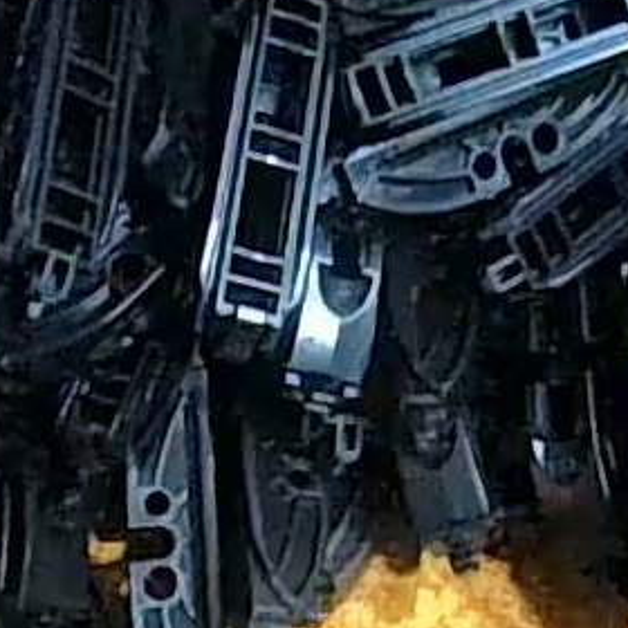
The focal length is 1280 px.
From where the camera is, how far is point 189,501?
272 millimetres

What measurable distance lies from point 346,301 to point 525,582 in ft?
0.252

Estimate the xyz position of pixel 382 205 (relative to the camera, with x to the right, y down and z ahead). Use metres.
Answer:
(0.014, -0.022, 0.253)

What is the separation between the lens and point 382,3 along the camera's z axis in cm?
28.2

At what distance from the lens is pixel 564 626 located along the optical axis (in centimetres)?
27.4

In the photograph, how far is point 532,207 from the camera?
252 mm

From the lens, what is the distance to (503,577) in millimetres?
281

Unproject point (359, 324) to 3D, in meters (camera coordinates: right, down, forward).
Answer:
(0.009, 0.002, 0.257)

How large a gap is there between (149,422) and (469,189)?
0.275ft

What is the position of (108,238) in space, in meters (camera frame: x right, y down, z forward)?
(-0.041, -0.015, 0.256)

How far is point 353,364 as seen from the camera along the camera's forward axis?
257 millimetres

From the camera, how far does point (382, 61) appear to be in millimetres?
256

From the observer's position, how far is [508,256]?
24.7 centimetres

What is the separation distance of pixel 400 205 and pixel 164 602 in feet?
0.305

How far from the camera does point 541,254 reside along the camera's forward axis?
0.821ft
